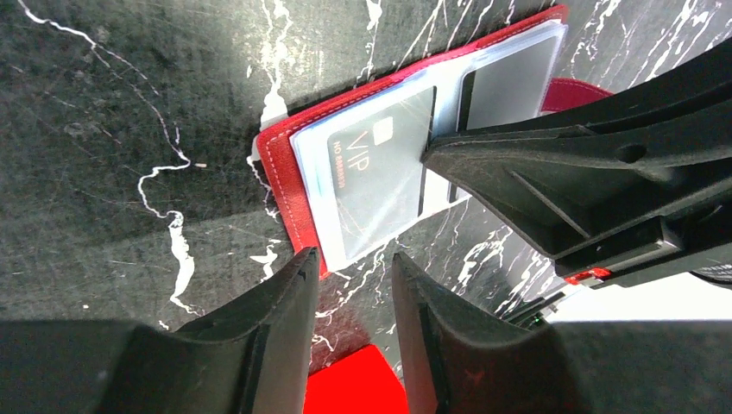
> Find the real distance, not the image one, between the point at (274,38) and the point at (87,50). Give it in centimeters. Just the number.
4.9
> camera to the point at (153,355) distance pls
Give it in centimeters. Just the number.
3.7
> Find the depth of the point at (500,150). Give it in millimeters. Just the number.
157
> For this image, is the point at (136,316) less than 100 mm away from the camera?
no
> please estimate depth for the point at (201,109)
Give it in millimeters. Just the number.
117
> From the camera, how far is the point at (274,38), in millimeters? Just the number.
115
